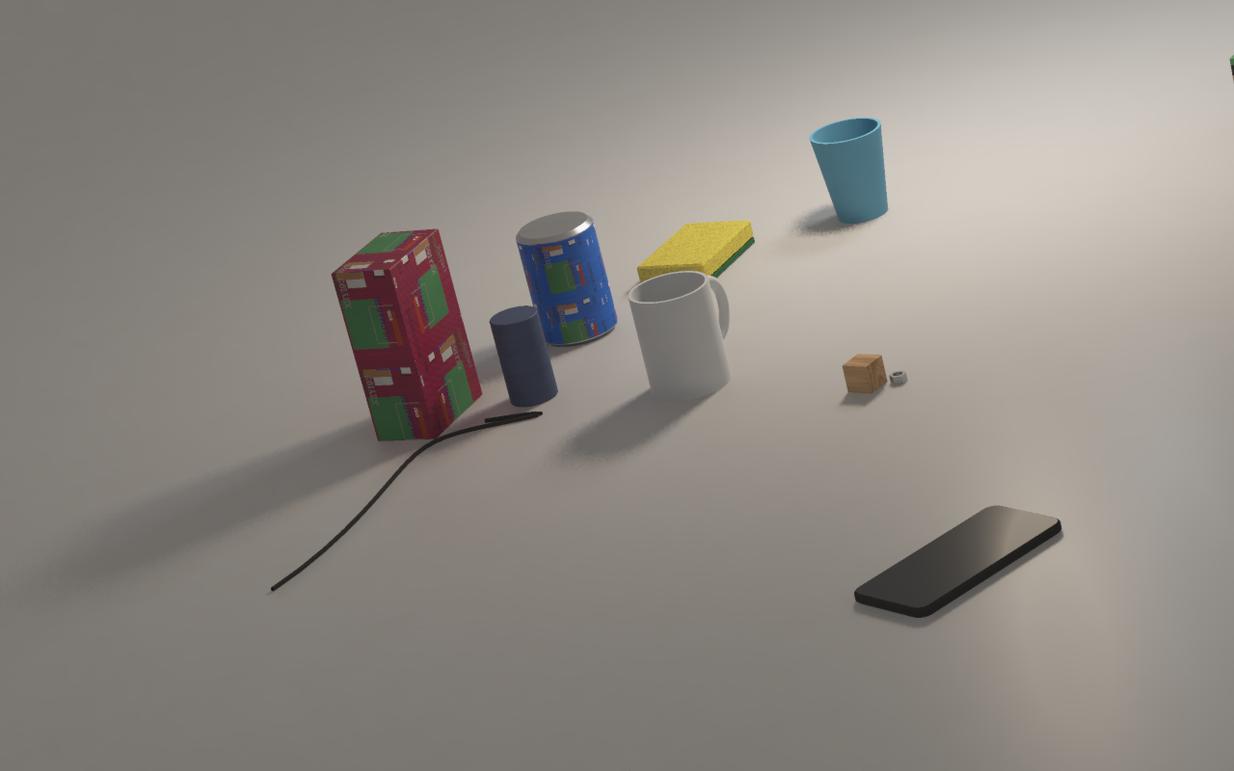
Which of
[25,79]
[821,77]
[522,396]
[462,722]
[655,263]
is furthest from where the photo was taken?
[25,79]

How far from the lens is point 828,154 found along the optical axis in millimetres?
3300

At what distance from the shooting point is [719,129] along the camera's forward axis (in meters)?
3.72

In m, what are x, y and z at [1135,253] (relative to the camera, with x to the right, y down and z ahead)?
(0.466, -0.118, 3.075)

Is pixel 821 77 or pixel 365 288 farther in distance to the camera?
pixel 821 77

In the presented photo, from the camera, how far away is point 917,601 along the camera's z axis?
2.50 meters

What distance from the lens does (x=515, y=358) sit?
3.06 meters

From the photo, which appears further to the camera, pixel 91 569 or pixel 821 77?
pixel 821 77

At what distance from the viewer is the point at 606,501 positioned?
2.83 m

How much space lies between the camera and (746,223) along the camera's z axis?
3.33 m

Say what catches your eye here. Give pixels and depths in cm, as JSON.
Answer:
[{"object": "cup", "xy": [852, 168], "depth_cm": 330.0}, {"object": "mug", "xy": [682, 333], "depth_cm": 297.7}]

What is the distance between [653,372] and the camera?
300.5 cm

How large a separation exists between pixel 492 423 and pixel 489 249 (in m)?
0.51

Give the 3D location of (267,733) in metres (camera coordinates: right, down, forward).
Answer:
(-0.262, 0.262, 2.568)

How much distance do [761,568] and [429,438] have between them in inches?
20.15

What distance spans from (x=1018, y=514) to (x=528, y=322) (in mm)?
612

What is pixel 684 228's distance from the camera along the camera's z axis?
335.9 cm

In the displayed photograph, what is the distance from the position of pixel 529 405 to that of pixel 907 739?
82.9 centimetres
